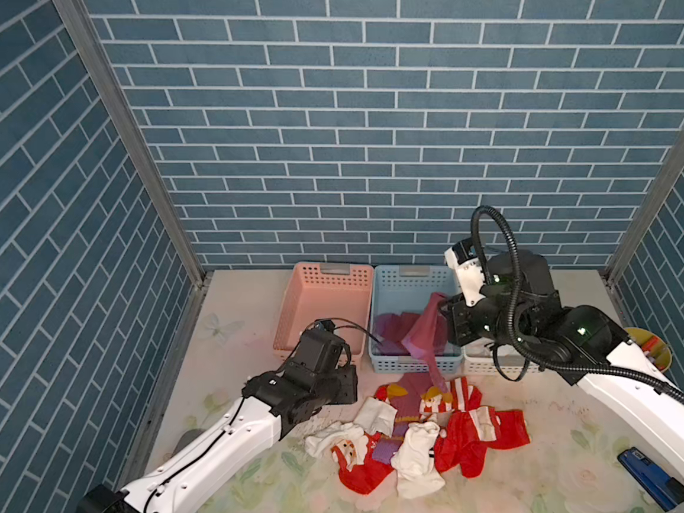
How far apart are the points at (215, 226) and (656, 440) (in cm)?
107.4
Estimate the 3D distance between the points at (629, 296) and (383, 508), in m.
0.88
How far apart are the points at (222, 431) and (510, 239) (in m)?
0.40
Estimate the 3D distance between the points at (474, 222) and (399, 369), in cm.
53.1
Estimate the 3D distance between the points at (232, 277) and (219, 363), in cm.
28.8
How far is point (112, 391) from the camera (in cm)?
89.6
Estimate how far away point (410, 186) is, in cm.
104.7
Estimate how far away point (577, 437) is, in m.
0.93
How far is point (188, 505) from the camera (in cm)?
44.8
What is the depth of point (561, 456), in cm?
91.2
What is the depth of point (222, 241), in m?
1.19
